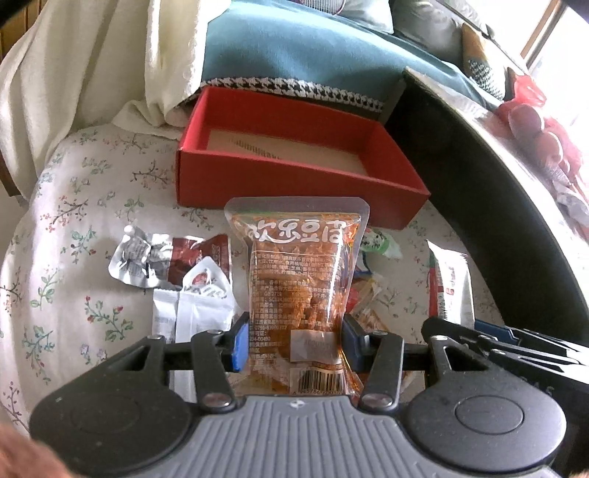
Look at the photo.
From where the picture was taken, the point at 72,364 is about 15 cm away.
From where the picture was taken, the point at 170,254 is about 21 cm away.
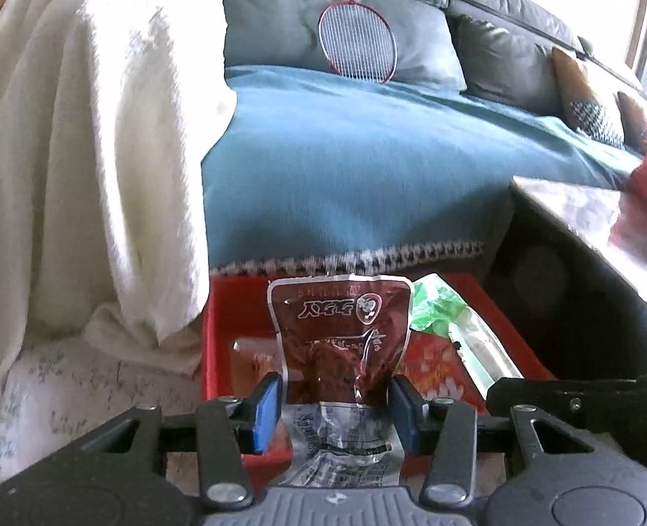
From where the picture was taken, the point at 610,163 is about 66 cm away.
From where the picture was taken, the point at 118,255 is about 25 cm away.
